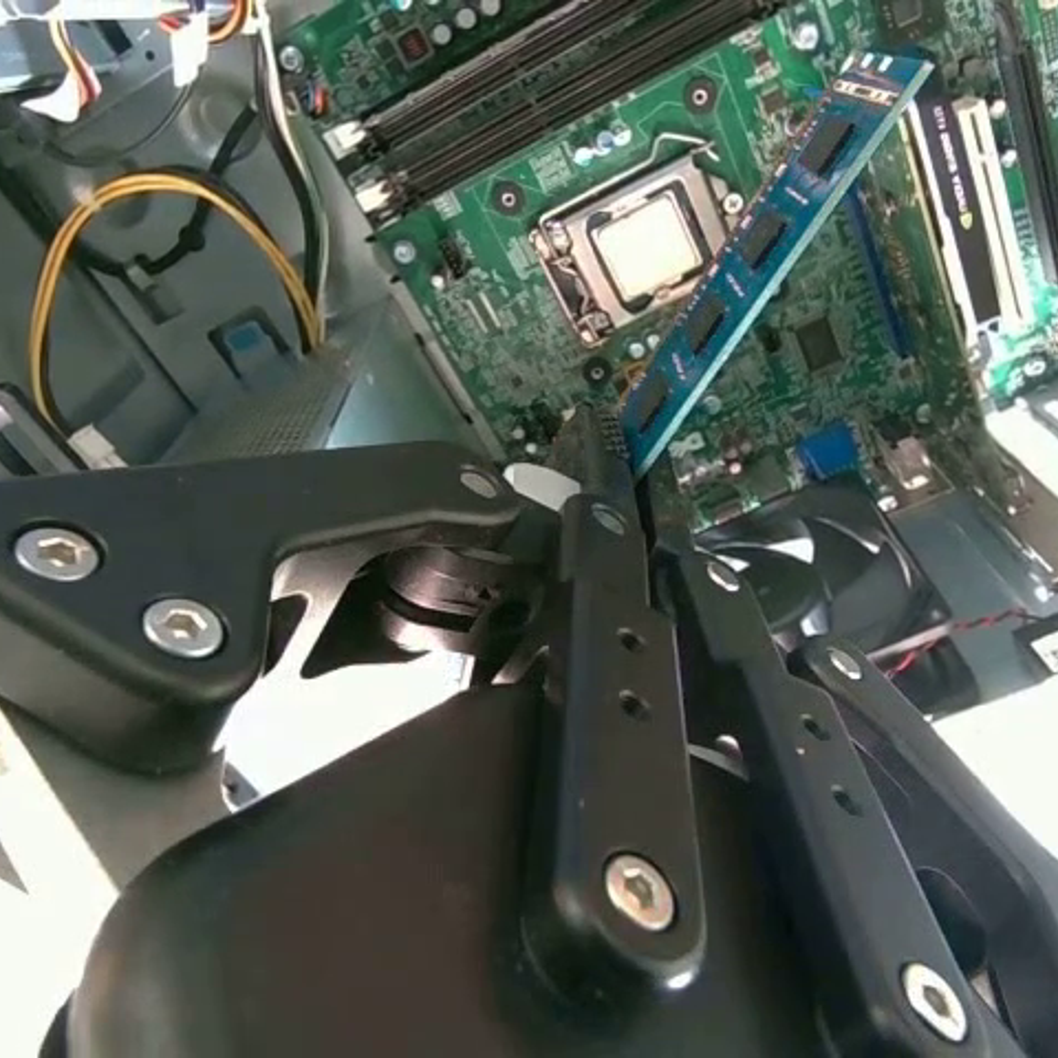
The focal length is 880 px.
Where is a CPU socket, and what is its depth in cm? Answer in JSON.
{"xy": [624, 252], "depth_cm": 31.9}
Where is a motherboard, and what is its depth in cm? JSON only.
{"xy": [552, 164], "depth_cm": 30.8}
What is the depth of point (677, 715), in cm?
8.8
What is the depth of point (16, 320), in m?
0.282
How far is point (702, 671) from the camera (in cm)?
10.7
